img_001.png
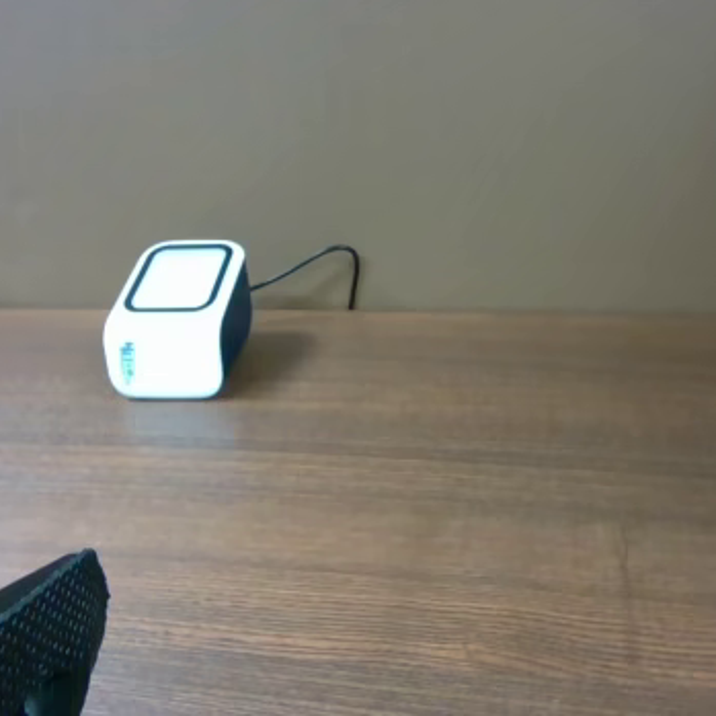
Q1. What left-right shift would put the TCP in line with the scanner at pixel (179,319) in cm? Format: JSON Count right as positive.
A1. {"right_cm": -18.2}

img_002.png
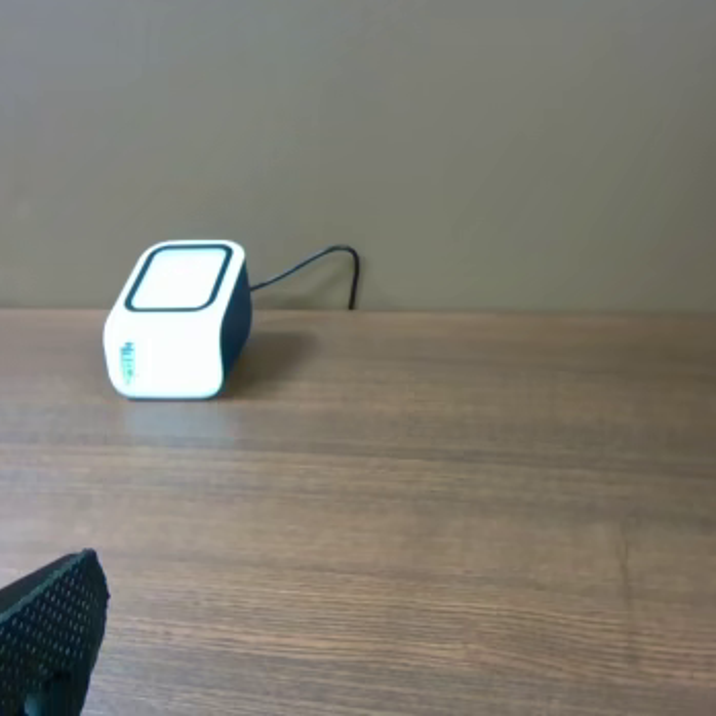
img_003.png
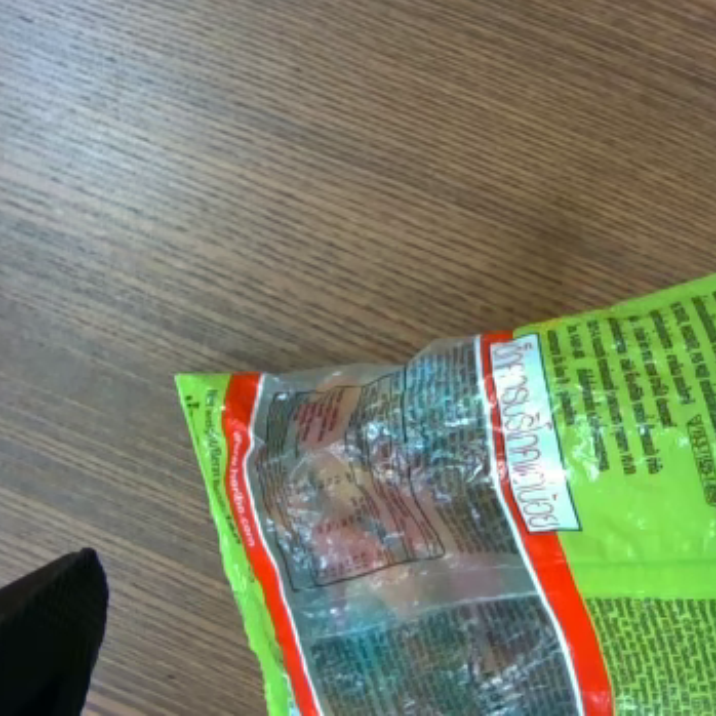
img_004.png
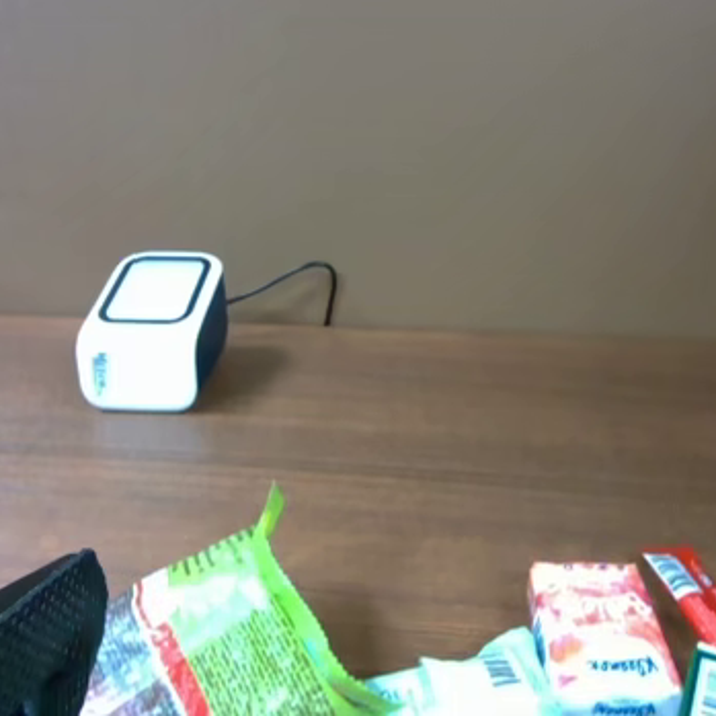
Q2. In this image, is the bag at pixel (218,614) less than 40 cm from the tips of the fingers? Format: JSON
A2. {"answer": true}

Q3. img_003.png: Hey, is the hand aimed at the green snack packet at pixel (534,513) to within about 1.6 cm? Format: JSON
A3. {"answer": false}

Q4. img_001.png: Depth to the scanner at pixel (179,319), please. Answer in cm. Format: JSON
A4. {"answer_cm": 48.6}

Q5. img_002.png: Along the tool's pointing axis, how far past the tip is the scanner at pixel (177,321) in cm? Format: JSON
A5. {"answer_cm": 37.6}

